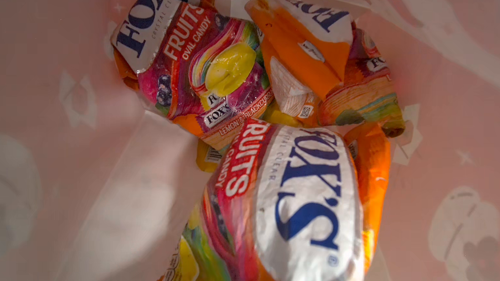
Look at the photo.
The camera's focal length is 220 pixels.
the fruit packet @ (190, 51) measured width (centimeters) = 11.4
